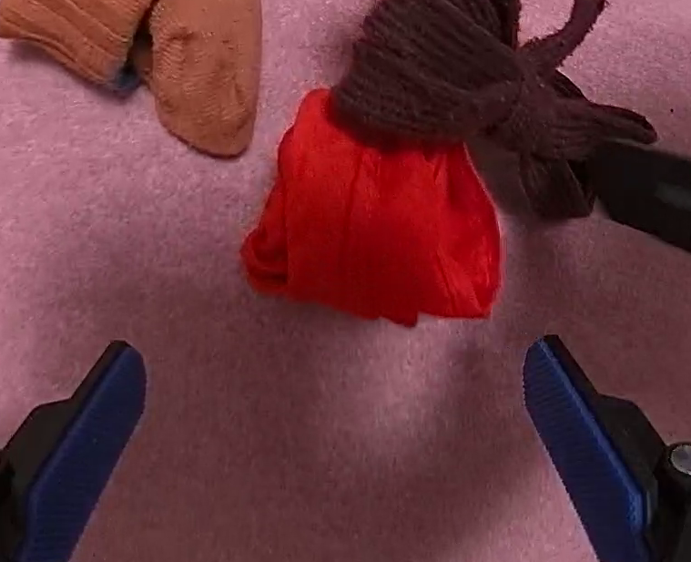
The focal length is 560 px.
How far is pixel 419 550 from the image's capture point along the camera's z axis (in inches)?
5.86

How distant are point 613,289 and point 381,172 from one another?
9.1cm

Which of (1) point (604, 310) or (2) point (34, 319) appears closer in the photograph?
(2) point (34, 319)

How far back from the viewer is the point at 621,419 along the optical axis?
0.275ft

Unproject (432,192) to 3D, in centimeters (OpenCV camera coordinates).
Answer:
(1.9, -1.9, 11.9)

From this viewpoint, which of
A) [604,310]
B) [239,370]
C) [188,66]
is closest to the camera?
[188,66]

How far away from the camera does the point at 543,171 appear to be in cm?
13.7

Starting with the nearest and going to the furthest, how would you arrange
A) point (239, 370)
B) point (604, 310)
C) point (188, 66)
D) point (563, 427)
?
point (563, 427) → point (188, 66) → point (239, 370) → point (604, 310)

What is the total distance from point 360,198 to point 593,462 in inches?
2.82

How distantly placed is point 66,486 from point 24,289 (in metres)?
0.070

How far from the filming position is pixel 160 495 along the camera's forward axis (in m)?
0.135

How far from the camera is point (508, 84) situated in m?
0.115

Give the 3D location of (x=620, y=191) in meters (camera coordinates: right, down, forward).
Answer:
(0.069, -0.021, 0.128)

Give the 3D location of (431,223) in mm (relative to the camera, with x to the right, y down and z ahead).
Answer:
(19, -12, 119)

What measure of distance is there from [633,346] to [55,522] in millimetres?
164

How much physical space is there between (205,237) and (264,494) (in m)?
0.069

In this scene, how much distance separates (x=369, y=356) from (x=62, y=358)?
0.079 meters

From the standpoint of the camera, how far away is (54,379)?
0.420ft

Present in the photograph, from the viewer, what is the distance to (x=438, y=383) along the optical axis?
14.9cm

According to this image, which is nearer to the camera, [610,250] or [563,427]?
[563,427]

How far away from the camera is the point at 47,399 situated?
0.419 feet

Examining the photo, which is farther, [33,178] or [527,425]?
[527,425]

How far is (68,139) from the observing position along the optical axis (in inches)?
5.04
